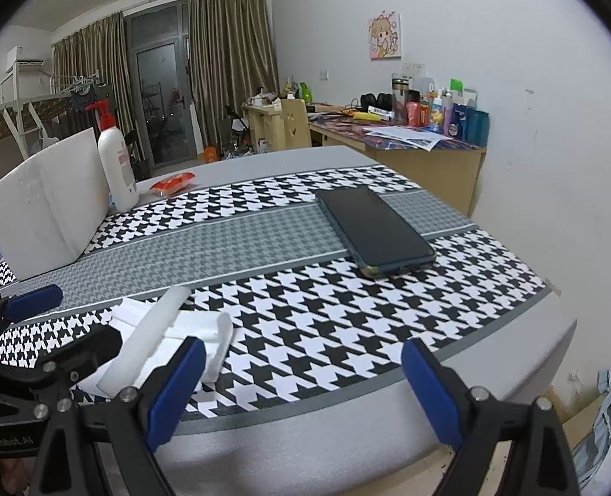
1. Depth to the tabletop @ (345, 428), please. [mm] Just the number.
113
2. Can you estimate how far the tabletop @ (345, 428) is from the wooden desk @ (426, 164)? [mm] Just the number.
800
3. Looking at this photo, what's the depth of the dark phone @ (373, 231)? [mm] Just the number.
245
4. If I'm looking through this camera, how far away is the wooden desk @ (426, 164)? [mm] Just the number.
731
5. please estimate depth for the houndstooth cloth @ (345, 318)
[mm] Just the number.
178
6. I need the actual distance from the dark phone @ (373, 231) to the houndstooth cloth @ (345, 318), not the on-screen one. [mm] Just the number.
100
